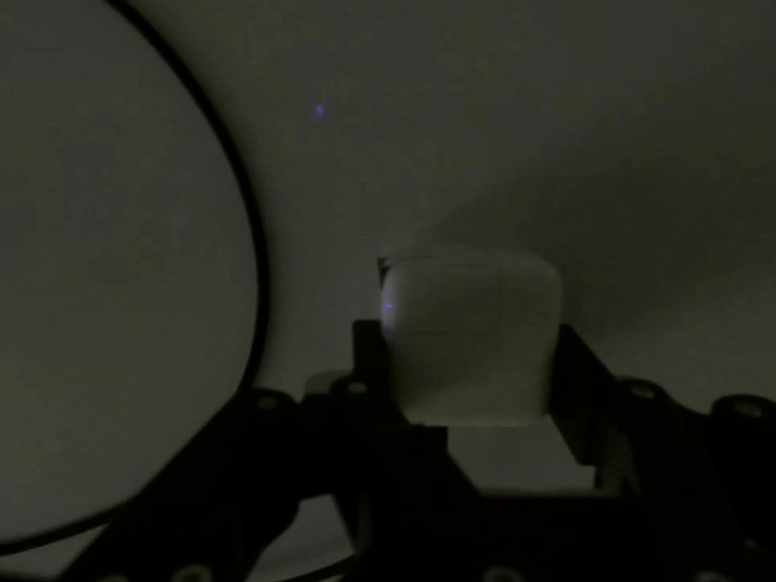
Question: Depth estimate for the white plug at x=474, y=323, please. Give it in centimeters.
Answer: about 15 centimeters

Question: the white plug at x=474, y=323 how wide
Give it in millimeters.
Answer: about 44 millimeters

